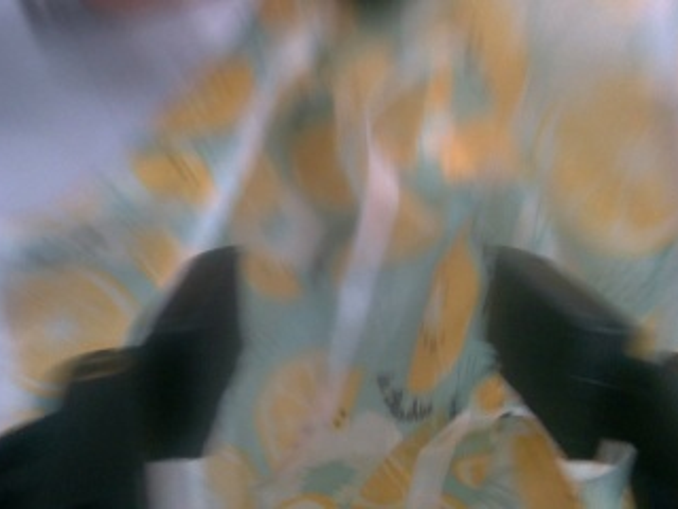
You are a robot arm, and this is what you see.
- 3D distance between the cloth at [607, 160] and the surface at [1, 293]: 26.9 centimeters
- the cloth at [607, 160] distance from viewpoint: 20.9 centimeters
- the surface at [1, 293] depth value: 18.6 centimeters
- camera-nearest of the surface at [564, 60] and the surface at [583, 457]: the surface at [583, 457]
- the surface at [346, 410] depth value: 16.8 centimeters
